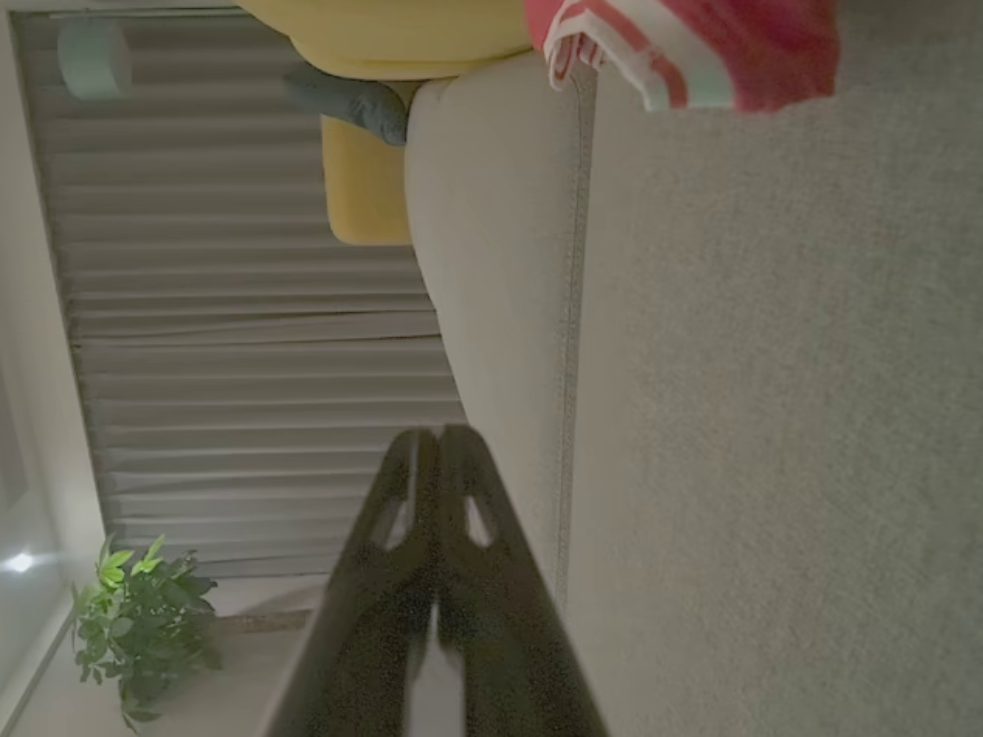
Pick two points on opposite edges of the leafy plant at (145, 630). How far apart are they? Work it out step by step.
Real size ≈ 73.3 cm
Endpoints: (140, 557), (153, 718)
Size in pixels = √((153 - 140)² + (718 - 557)²) = 162 px
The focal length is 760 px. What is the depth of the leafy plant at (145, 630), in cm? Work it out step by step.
Depth = focal length · real size / size in pixels = 760 · 73.3 / 162 = 343.9 cm
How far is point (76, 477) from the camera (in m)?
4.190
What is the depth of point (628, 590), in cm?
33.2
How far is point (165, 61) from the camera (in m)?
3.546
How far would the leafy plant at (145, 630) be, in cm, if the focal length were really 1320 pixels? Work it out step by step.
Depth = focal length · real size / size in pixels = 1320 · 73.3 / 162 = 597.3 cm
